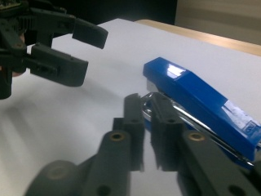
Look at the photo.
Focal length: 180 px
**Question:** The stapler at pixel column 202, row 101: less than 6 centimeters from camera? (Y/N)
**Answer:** N

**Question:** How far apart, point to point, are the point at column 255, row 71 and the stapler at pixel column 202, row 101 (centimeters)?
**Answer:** 17

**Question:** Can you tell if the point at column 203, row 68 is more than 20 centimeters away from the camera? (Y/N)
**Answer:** Y

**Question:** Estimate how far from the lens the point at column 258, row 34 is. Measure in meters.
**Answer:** 1.16

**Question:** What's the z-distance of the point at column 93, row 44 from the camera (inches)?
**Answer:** 9

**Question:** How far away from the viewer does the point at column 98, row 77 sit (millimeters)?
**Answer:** 269

